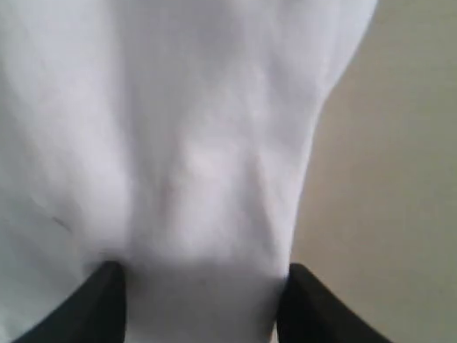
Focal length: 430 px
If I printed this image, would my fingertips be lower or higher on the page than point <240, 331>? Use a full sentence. In the image, the fingertips appear higher than point <240, 331>.
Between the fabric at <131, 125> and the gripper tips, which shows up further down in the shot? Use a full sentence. In the shot, the gripper tips appear further down.
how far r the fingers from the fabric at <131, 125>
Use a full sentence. The distance separating the fabric at <131, 125> from the fingertips is 2.0 inches.
